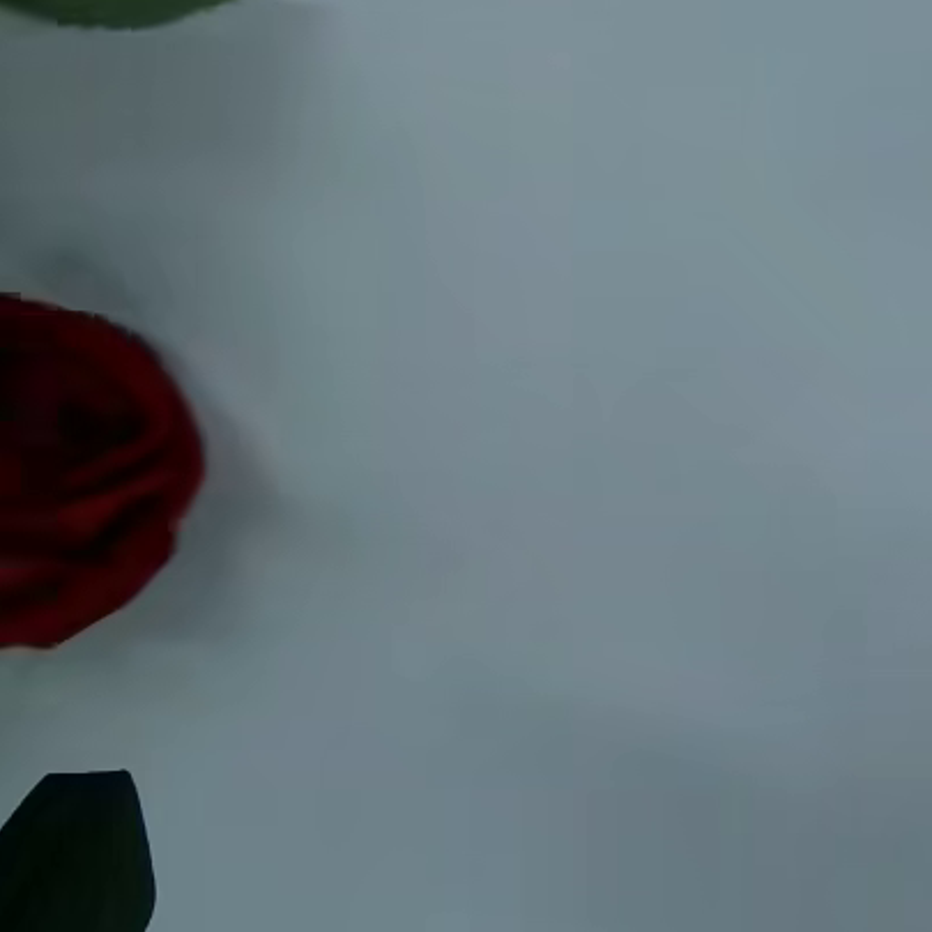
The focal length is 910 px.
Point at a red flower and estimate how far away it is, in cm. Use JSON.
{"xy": [88, 468], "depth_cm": 23.9}
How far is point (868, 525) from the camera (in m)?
0.234
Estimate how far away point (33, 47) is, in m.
0.219
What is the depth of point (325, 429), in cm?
23.8
